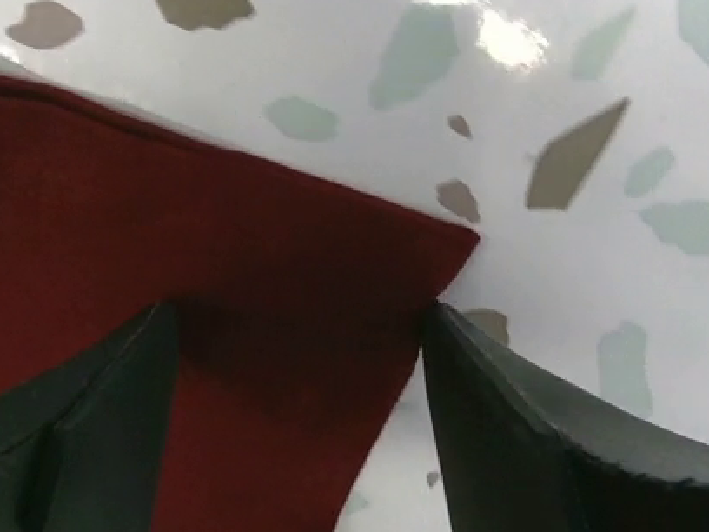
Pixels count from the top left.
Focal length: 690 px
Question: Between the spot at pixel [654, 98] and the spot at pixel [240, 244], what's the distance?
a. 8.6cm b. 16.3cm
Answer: a. 8.6cm

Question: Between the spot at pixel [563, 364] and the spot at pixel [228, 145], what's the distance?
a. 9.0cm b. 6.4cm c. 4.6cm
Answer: a. 9.0cm

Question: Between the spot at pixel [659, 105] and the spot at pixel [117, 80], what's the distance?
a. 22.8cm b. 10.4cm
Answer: b. 10.4cm

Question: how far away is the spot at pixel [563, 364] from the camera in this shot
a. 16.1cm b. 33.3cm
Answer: a. 16.1cm

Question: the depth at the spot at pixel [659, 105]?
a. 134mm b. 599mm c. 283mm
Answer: a. 134mm

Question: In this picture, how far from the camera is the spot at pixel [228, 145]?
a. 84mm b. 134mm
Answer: b. 134mm

